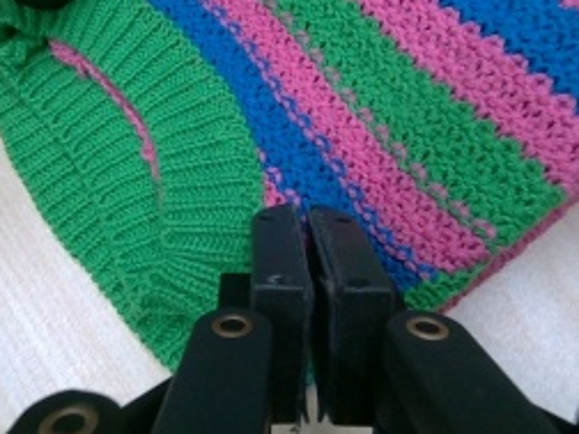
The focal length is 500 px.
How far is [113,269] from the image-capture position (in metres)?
0.102

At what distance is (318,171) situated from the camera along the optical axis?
9.7 cm

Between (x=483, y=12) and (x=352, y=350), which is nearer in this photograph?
(x=352, y=350)

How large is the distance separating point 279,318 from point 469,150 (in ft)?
0.157

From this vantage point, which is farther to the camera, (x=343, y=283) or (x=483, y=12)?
(x=483, y=12)

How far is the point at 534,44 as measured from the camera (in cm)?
9.4

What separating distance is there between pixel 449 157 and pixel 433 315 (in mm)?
34

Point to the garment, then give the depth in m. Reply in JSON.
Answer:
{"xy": [407, 83], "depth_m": 0.098}

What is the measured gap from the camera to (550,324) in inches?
4.51

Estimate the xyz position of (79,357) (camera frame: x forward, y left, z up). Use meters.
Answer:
(0.117, 0.051, -0.034)

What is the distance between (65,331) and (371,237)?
0.079 m

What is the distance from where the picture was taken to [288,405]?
0.074 m

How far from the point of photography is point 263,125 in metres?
0.102

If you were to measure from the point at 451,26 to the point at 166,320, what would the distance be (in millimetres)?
79

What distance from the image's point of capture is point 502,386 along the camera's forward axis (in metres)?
0.058

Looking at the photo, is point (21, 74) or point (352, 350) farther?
point (21, 74)

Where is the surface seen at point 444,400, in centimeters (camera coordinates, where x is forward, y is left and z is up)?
(5.6, -1.7, -2.0)

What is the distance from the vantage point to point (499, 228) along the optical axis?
0.296ft
